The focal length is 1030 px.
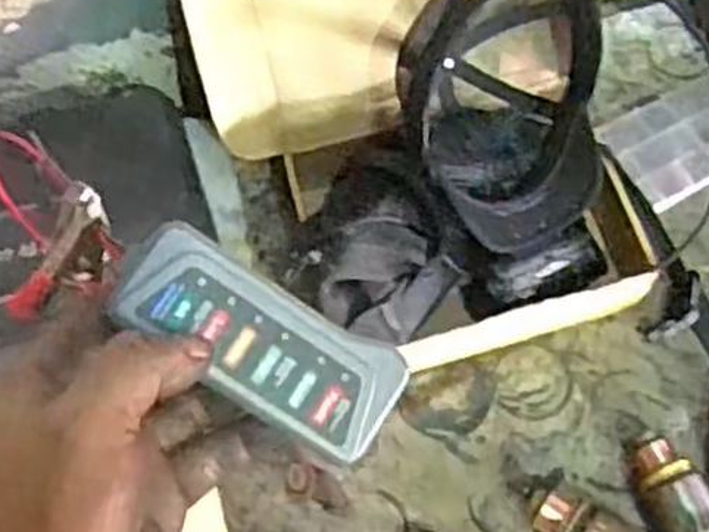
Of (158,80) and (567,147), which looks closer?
(567,147)

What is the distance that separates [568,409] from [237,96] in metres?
0.377

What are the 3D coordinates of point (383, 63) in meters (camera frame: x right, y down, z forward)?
(0.025, -0.174, 0.883)

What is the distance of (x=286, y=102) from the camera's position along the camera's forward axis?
0.874 meters

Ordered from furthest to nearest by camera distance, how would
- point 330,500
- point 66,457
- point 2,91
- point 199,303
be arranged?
point 2,91 > point 330,500 > point 199,303 > point 66,457

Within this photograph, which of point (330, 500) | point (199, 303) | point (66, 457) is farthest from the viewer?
point (330, 500)

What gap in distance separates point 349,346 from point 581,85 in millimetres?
532

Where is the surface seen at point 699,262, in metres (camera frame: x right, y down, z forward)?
(0.313, -0.003, 0.912)

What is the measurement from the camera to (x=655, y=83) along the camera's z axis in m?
0.993

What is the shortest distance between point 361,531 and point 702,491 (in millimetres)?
266

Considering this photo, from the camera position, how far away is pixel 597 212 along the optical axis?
87.8cm

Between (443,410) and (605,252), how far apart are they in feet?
0.640

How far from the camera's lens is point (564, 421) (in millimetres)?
847

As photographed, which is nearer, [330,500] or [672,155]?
[330,500]

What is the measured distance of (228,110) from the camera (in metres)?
0.848

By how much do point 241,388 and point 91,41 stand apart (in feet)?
1.985

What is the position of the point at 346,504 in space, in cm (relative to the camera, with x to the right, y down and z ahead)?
(-0.6, 18.7, 81.7)

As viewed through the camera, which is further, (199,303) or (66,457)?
(199,303)

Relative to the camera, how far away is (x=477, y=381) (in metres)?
0.857

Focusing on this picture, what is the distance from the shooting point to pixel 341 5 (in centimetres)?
85.8

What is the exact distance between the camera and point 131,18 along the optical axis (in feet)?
2.942

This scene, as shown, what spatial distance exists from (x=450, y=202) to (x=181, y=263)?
46.0 cm

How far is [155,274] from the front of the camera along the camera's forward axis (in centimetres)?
37.7
